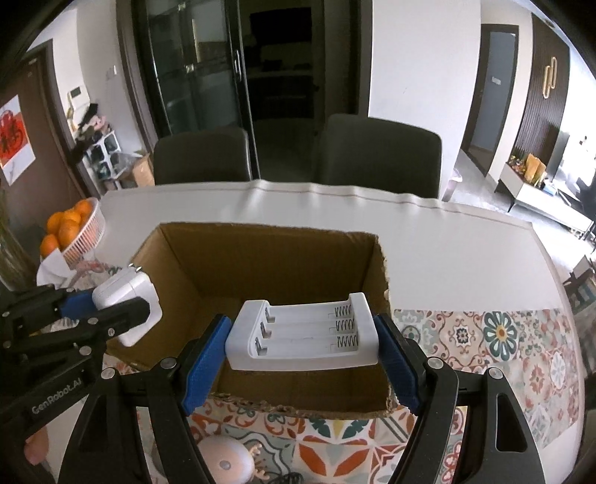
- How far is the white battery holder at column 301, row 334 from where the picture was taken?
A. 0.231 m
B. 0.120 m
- B. 0.120 m
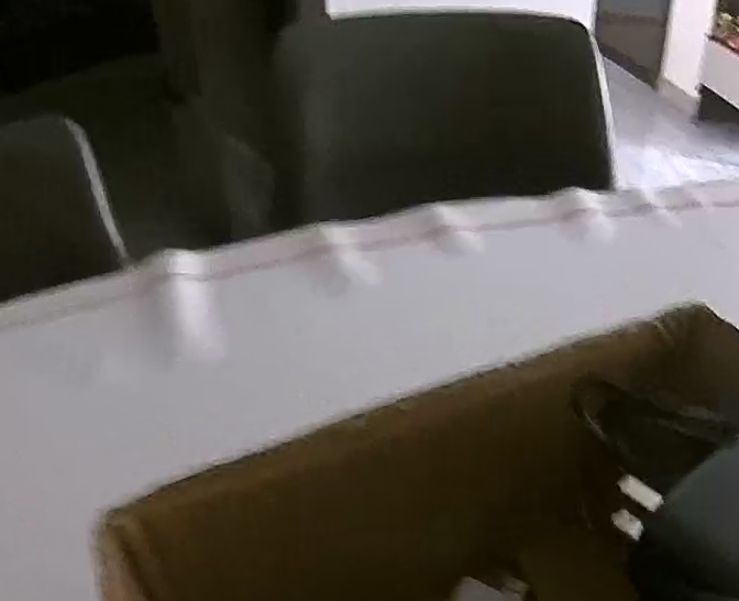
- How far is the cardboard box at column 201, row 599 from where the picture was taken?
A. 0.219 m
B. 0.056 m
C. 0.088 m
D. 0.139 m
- A. 0.219 m
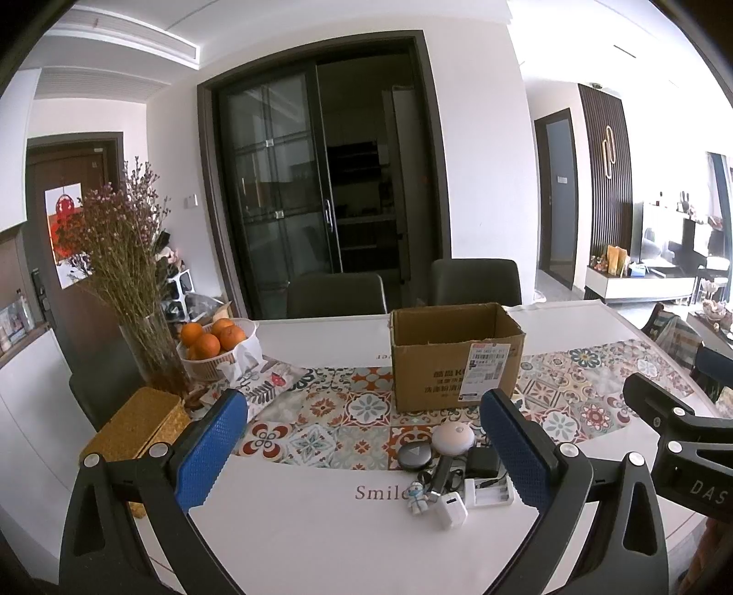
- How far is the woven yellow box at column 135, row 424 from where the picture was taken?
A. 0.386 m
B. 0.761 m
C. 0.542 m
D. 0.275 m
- A. 0.386 m
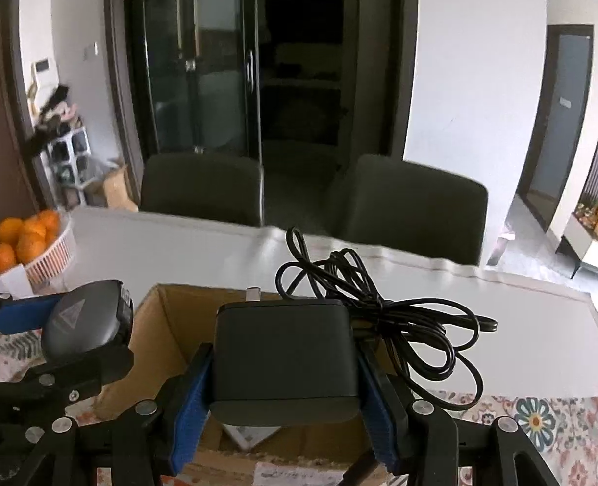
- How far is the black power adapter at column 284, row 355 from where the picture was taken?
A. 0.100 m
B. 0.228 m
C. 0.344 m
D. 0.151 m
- A. 0.100 m
